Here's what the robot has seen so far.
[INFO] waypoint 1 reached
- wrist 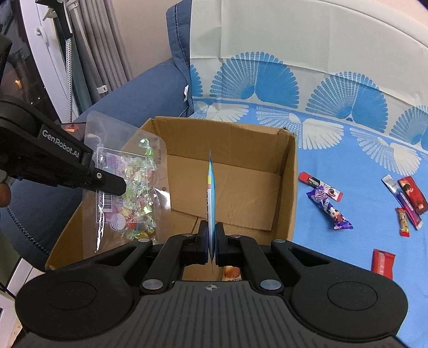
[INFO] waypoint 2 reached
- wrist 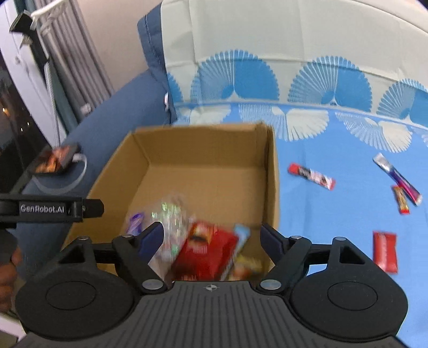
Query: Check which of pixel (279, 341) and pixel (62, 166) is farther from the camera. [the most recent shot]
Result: pixel (62, 166)
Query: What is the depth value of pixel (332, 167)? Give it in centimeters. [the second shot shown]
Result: 36.7 centimetres
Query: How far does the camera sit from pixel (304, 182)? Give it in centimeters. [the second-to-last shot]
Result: 37.6 centimetres
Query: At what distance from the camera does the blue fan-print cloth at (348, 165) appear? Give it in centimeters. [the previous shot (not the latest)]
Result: 38.9 centimetres
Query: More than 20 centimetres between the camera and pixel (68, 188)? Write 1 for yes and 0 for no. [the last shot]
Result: 1
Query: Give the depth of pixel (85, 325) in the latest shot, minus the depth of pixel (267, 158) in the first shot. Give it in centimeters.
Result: -32.1 centimetres
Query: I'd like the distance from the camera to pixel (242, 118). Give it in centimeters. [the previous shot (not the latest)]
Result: 55.1 centimetres
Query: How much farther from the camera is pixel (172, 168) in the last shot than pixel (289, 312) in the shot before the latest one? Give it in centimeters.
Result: 37.5 centimetres
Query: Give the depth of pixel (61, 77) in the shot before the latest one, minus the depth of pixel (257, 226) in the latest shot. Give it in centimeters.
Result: 38.7 centimetres
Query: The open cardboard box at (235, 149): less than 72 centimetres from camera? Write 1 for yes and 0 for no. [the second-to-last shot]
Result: 1
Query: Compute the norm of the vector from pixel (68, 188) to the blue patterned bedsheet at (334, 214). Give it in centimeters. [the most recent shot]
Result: 46.5 centimetres
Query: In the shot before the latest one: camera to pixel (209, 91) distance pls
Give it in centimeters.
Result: 56.7 centimetres
